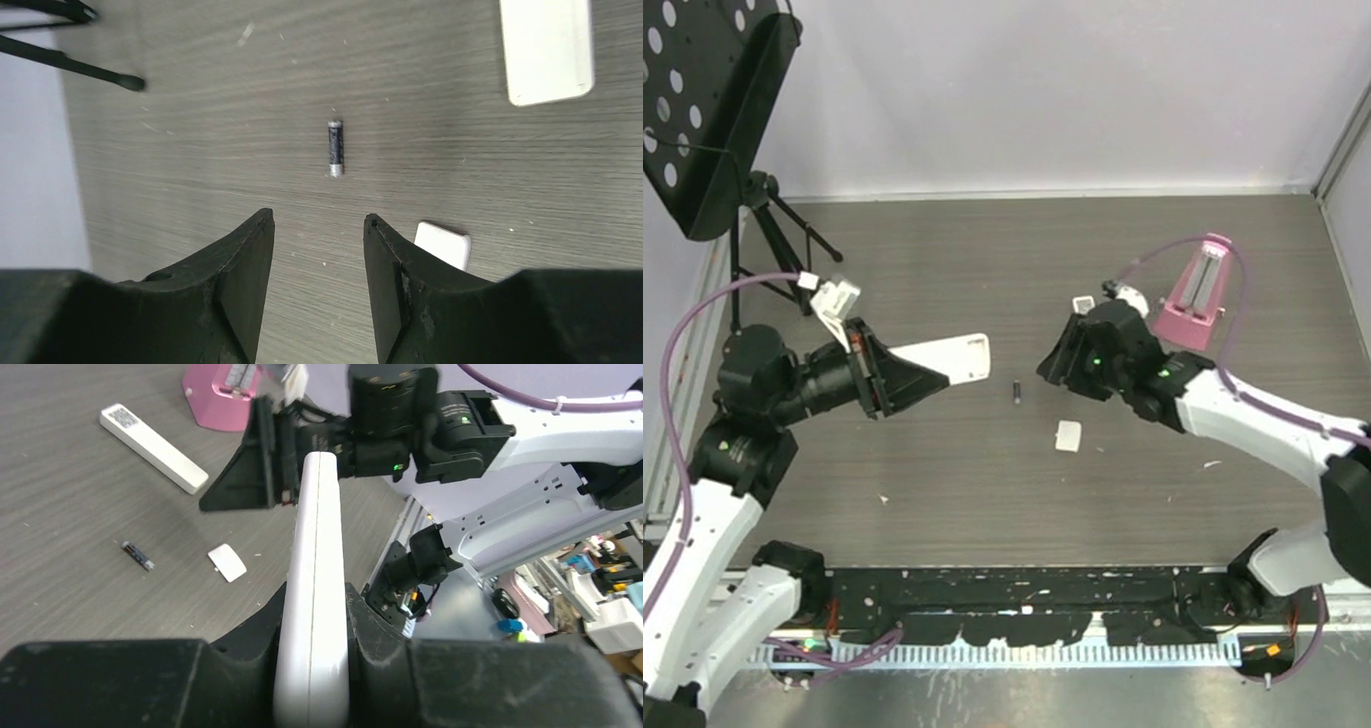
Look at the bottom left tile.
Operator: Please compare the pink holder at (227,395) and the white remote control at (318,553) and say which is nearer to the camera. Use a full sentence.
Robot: Between the pink holder at (227,395) and the white remote control at (318,553), the one that comes first in depth is the white remote control.
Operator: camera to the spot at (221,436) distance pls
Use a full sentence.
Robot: The spot at (221,436) sits 0.555 metres from the camera.
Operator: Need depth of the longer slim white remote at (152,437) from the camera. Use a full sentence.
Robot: The longer slim white remote at (152,437) sits 0.445 metres from the camera.
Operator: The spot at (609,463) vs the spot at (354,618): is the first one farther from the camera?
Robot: Yes.
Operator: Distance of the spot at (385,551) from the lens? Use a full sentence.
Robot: The distance between the lens and the spot at (385,551) is 0.685 metres.
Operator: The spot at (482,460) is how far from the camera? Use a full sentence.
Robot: The distance between the lens and the spot at (482,460) is 0.300 metres.
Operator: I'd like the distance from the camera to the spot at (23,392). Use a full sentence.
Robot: From the lens, the spot at (23,392) is about 0.391 metres away.
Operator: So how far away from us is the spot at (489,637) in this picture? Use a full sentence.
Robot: The spot at (489,637) appears at a camera distance of 0.773 metres.
